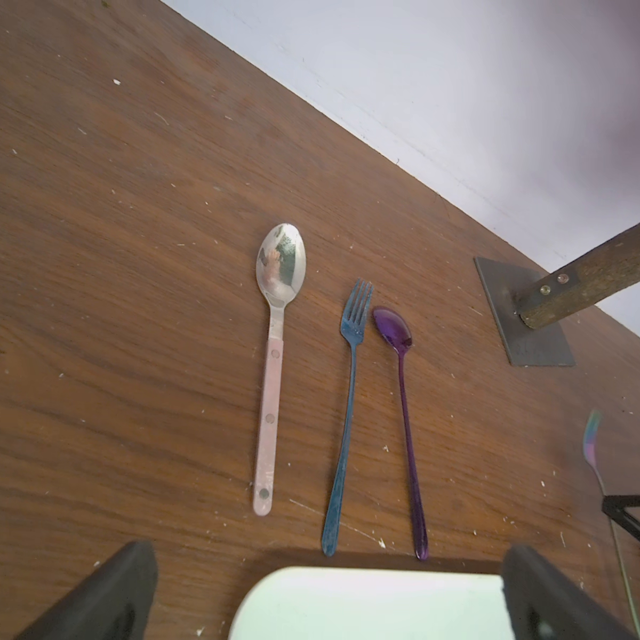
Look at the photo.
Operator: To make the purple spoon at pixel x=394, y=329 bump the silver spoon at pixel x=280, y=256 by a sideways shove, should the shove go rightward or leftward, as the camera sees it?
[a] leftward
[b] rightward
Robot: [a] leftward
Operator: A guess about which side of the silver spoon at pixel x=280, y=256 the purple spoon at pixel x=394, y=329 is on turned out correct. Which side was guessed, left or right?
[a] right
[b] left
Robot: [a] right
